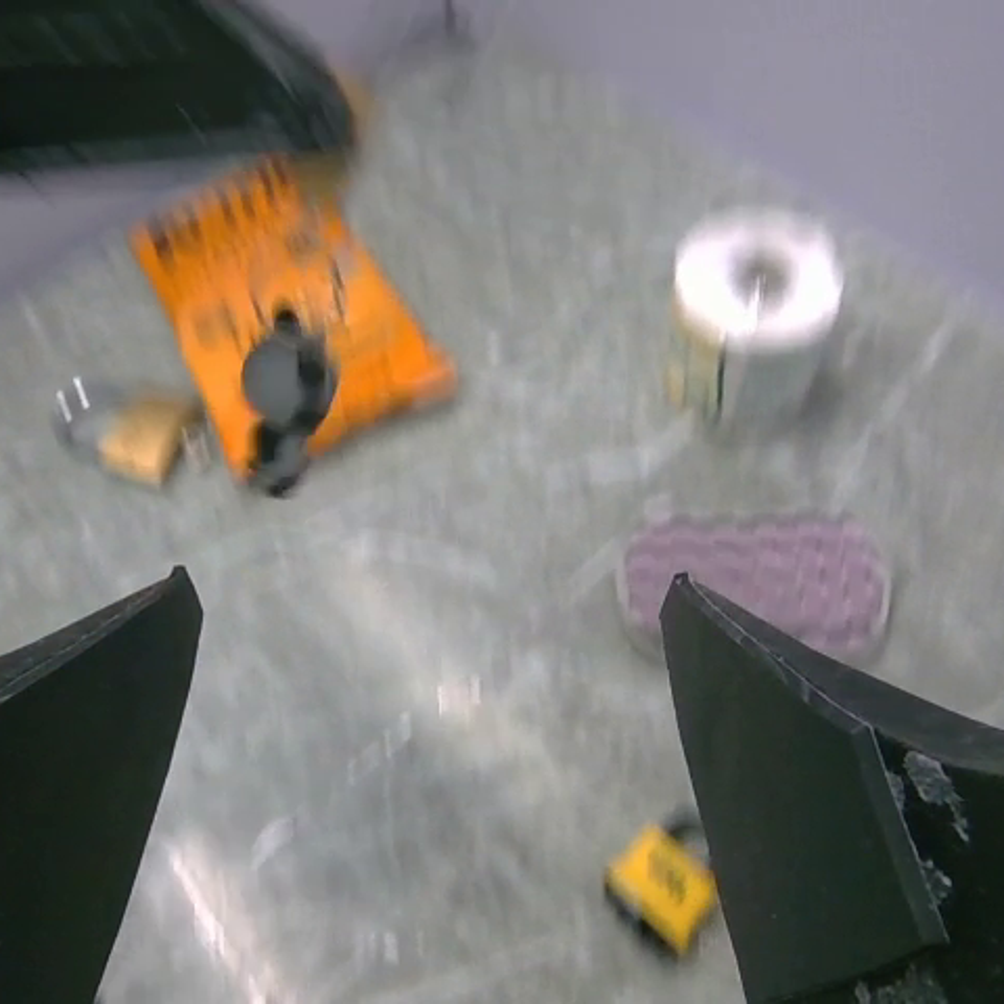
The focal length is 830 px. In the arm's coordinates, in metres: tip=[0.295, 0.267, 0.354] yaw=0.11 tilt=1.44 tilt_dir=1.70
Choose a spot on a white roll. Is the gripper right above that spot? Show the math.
White roll: at (760, 281)
Where the gripper would land: (521, 875)
Error right in the picture: about 0.161 m
Error up in the picture: about 0.315 m
Picture right, in the arm's axes = (cos(yaw), sin(yaw)) = (cos(0.11), sin(0.11)) = (0.994, 0.110)
Picture up, in the arm's axes = (-sin(yaw), cos(yaw)) = (-0.110, 0.994)
Move = error right * picture right + error up * picture up = 0.161 * (0.994, 0.110) + 0.315 * (-0.110, 0.994) = (0.125, 0.331) m
Goal = tip + move = (0.295, 0.267) + (0.125, 0.331) = (0.420, 0.598) m
Length of the move = sqrt(0.125^2 + 0.331^2) = 0.354 m
Lined up (within 0.02 m)? 0.354 >= 0.02, so no
